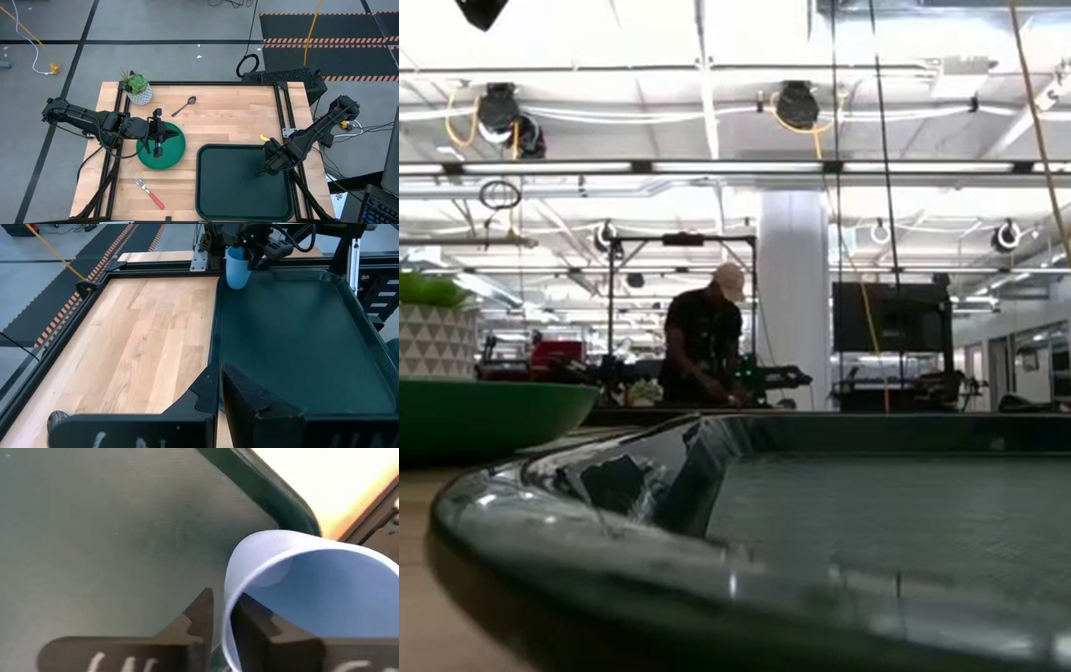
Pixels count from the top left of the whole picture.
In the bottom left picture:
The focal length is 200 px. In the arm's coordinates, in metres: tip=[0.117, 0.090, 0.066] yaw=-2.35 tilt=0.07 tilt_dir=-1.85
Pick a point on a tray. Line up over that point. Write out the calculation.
Tray: at (112, 529)
Where the gripper would land: (206, 555)
Gap right in the picture ~ -0.079 m
Gap up in the picture ~ 0.025 m
Picture right, in the arm's axes = (cos(yaw), sin(yaw)) = (cos(-2.35), sin(-2.35)) = (-0.703, -0.711)
Picture up, in the arm's axes = (-sin(yaw), cos(yaw)) = (0.711, -0.703)
Move = gap right * picture right + gap up * picture up = -0.079 * (-0.703, -0.711) + 0.025 * (0.711, -0.703) = (0.073, 0.039) m
Target = tip + move = (0.117, 0.090) + (0.073, 0.039) = (0.190, 0.129) m
Length of the move = sqrt(0.073**2 + 0.039**2) = 0.083 m
Lined up before moving (within 0.02 m)? 0.083 >= 0.02, so no
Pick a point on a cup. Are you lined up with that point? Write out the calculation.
Cup: at (312, 597)
Where the gripper would land: (206, 555)
Gap right in the picture ~ 0.069 m
Gap up in the picture ~ -0.017 m
Picture right, in the arm's axes = (cos(yaw), sin(yaw)) = (cos(-2.35), sin(-2.35)) = (-0.703, -0.711)
Picture up, in the arm's axes = (-sin(yaw), cos(yaw)) = (0.711, -0.703)
Move = gap right * picture right + gap up * picture up = 0.069 * (-0.703, -0.711) + (-0.017) * (0.711, -0.703) = (-0.061, -0.037) m
Target = tip + move = (0.117, 0.090) + (-0.061, -0.037) = (0.056, 0.053) m
Length of the move = sqrt((-0.061)**2 + (-0.037)**2) = 0.071 m
Lined up (within 0.02 m)? 0.071 >= 0.02, so no
